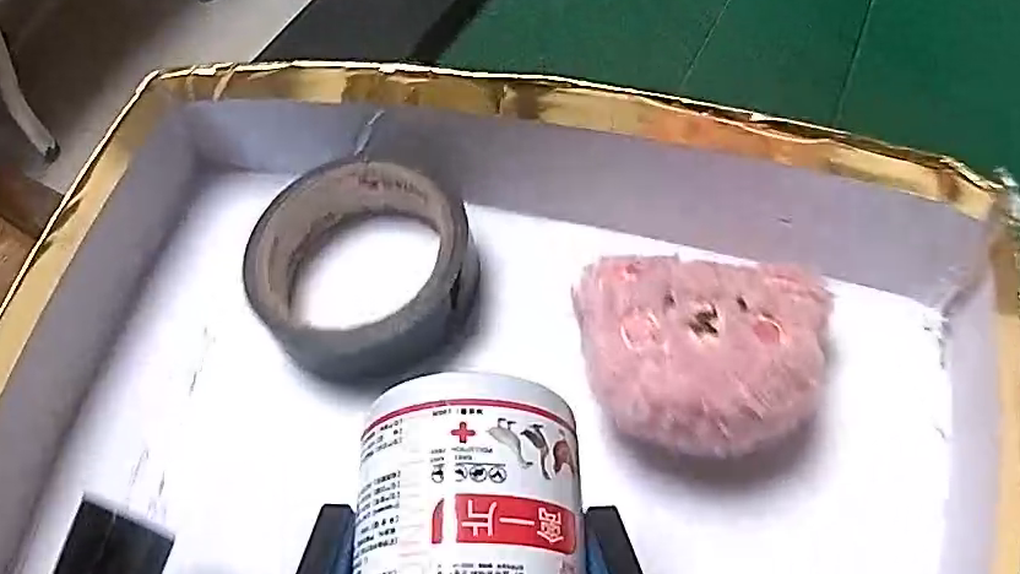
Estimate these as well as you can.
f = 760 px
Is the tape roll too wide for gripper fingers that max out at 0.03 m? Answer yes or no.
yes
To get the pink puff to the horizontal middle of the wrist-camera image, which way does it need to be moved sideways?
left
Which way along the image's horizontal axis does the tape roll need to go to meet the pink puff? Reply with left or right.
right
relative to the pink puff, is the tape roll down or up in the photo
up
